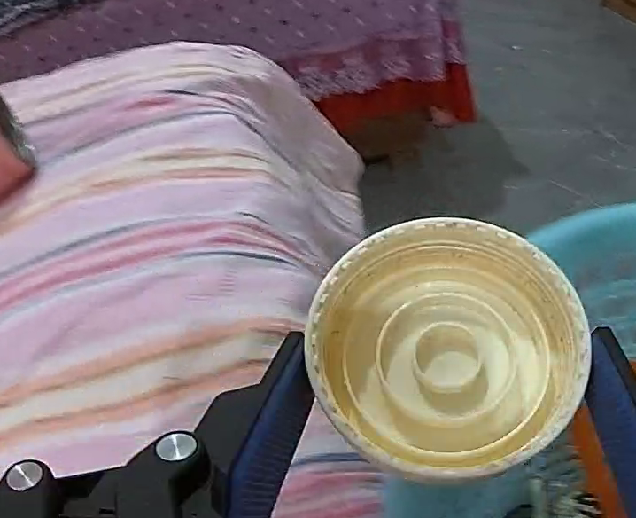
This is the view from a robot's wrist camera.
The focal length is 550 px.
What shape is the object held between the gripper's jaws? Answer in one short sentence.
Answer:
The held object is round.
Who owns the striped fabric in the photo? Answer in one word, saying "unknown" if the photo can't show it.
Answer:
Unknown
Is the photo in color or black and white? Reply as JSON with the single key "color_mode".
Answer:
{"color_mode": "color"}
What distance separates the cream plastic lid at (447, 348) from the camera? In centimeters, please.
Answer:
12.3 centimetres
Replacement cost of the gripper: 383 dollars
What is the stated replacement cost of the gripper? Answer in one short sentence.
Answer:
The replacement cost of the gripper is 383 dollars.
